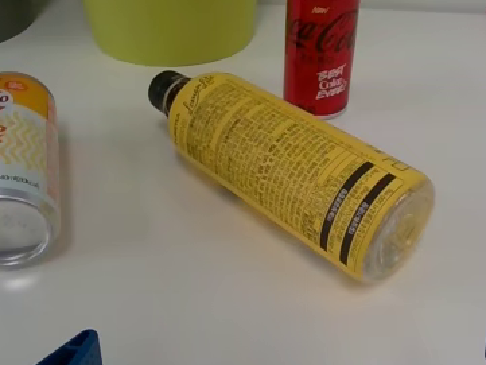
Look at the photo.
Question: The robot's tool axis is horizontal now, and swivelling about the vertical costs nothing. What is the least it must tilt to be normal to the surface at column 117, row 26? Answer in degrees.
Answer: 4°

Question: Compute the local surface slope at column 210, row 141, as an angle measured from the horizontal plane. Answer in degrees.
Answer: 71°

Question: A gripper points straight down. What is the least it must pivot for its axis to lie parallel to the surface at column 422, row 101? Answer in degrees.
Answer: 90°

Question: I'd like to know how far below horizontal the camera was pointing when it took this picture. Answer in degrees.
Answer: 38°

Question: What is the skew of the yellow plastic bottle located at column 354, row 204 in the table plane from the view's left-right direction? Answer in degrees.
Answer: 44°

